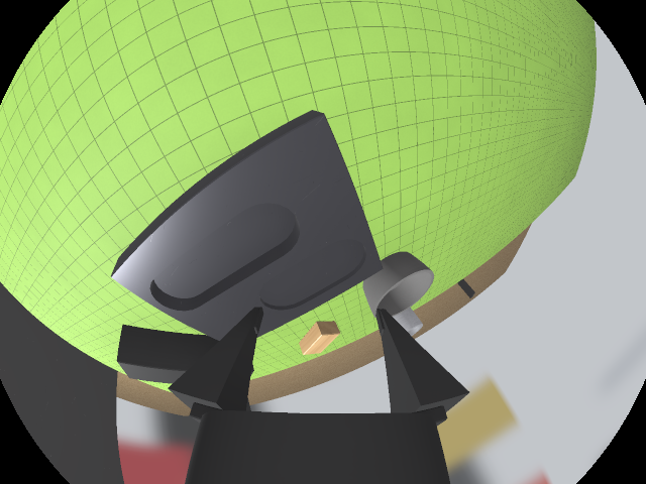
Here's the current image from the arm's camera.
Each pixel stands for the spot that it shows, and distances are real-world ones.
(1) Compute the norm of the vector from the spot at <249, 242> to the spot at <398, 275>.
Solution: around 10.6 centimeters
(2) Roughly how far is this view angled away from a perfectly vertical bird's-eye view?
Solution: around 44°
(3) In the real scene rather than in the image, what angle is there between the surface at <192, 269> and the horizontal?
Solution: around 0°
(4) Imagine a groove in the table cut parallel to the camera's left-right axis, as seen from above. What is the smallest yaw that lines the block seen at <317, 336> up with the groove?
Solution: around 61°
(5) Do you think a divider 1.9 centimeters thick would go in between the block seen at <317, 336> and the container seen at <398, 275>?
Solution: yes
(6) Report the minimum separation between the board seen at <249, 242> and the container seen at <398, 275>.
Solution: around 1.1 centimeters
